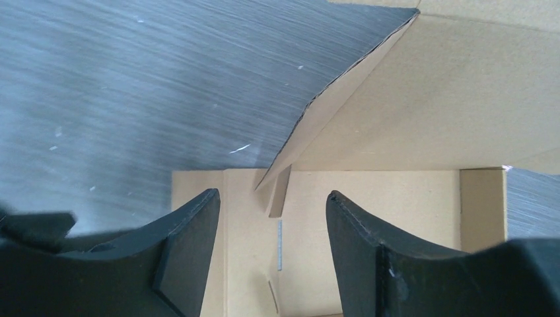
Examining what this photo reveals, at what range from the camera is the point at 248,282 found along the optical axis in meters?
0.328

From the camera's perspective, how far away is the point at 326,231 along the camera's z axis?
1.142 ft

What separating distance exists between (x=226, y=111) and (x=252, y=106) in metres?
0.031

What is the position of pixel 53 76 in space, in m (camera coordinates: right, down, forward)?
(-0.230, -0.088, 0.291)

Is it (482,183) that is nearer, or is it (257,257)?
(257,257)

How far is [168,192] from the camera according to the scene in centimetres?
31.2

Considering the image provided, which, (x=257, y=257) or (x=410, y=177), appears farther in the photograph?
(x=410, y=177)

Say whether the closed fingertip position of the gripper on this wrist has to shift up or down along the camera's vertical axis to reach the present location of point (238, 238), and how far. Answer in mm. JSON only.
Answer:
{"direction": "down", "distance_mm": 69}

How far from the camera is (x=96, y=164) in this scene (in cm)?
29.8

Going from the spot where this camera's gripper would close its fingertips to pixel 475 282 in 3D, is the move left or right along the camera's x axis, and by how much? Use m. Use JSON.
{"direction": "right", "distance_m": 0.033}

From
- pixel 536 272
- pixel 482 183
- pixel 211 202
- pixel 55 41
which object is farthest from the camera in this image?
pixel 482 183

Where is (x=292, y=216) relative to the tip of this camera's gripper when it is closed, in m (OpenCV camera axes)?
(0.022, 0.046, 0.190)

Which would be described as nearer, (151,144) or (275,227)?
(151,144)

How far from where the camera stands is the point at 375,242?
80 mm

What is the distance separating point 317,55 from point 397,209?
220mm

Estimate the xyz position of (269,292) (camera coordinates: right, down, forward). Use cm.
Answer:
(-0.8, 15.2, 33.2)

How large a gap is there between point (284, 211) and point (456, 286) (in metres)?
0.294

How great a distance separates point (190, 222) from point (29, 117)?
0.972 ft

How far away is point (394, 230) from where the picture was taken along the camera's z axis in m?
0.093

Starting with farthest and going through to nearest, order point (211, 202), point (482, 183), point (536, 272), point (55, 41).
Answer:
point (482, 183) > point (55, 41) > point (211, 202) > point (536, 272)

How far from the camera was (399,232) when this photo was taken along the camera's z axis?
0.093 meters

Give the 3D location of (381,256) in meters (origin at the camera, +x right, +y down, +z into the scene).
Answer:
(0.026, 0.023, 0.070)

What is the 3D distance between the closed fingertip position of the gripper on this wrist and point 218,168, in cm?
18.6

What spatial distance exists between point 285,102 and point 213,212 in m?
0.231

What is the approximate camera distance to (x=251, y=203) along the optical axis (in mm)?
330

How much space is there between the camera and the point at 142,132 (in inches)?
12.11

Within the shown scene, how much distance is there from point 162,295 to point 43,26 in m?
0.347
